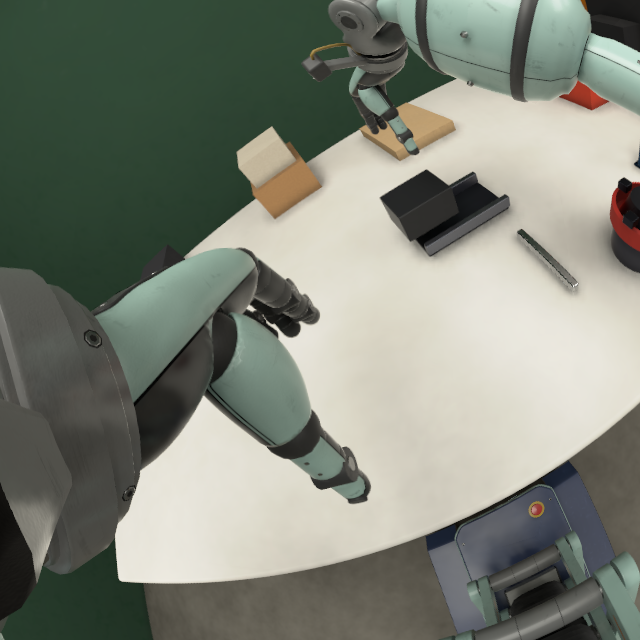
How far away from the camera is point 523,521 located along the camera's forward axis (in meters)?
0.633

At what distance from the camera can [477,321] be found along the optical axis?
16.47 inches

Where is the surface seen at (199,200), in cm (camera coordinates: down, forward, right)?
(-54.3, 131.4, -54.8)

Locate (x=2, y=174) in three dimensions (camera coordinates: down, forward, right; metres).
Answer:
(-0.669, 0.834, -1.460)

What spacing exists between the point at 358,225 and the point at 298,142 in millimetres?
834

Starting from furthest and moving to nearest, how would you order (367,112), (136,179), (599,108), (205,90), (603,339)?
1. (136,179)
2. (205,90)
3. (599,108)
4. (367,112)
5. (603,339)

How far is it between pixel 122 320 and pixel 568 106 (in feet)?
3.182

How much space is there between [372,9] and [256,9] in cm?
111.4

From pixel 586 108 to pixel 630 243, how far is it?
0.531 meters

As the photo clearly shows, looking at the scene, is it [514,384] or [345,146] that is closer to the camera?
[514,384]

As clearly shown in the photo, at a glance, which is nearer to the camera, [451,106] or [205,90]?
[451,106]

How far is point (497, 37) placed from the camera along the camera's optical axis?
11.9 cm

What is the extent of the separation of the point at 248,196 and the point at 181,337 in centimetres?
145.1

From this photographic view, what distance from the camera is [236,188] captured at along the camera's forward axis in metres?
1.326

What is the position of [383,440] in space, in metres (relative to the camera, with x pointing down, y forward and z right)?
(0.163, 0.406, 0.086)

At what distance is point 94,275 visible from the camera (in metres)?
1.396

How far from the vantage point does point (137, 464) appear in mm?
53

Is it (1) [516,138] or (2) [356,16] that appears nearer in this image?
(2) [356,16]

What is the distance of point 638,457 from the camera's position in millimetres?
615

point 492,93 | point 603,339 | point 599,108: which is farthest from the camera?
point 492,93

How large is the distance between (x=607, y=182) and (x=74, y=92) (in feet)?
5.519

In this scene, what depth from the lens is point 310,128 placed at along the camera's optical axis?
120.6cm

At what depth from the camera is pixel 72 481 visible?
1.25 inches
